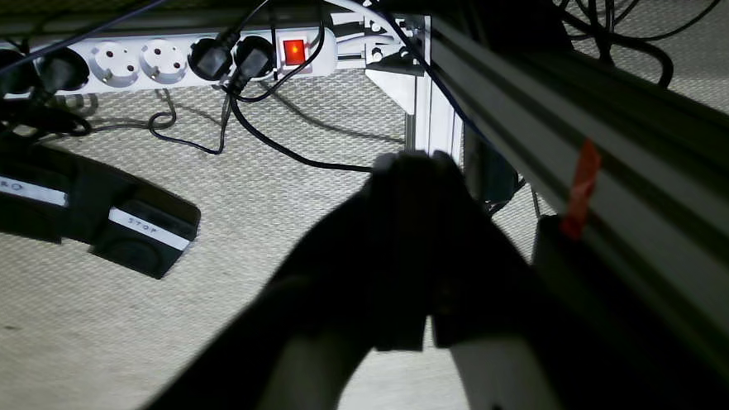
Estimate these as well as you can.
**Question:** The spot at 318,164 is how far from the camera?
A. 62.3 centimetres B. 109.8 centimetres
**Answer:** A

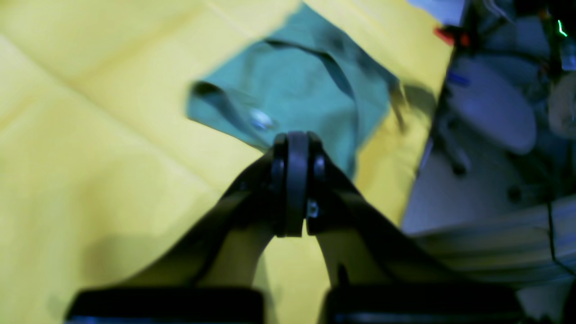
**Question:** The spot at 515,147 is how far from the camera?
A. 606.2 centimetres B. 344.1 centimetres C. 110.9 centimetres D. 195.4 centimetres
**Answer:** C

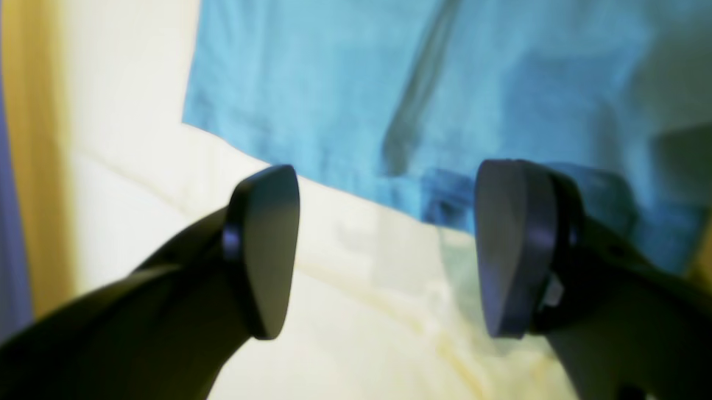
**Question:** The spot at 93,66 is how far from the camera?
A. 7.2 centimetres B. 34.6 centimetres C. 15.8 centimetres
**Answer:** B

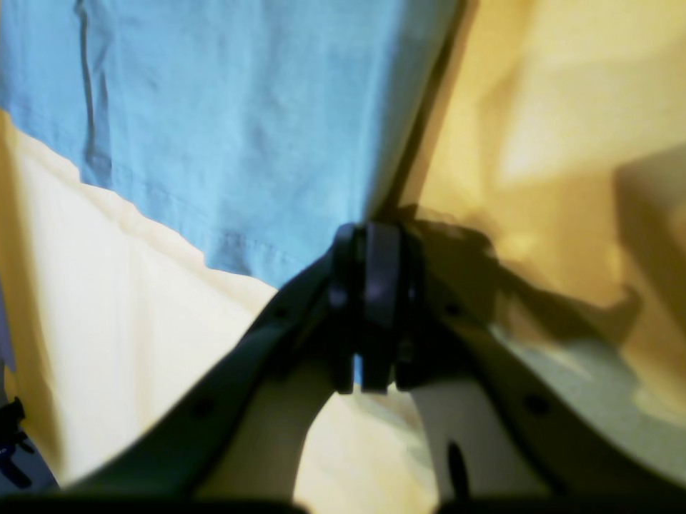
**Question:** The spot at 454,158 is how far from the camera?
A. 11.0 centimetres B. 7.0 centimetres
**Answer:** A

